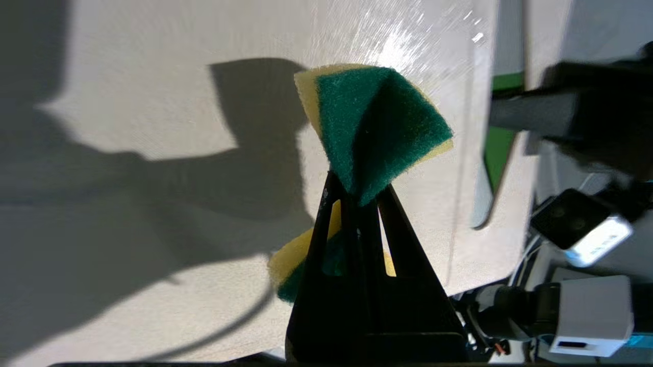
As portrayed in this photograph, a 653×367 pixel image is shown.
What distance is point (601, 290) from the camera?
443 mm

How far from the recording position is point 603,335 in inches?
16.43

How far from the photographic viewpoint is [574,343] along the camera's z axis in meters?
0.44

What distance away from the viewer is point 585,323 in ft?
1.41

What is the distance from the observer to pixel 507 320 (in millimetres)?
510

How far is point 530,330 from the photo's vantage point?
484mm
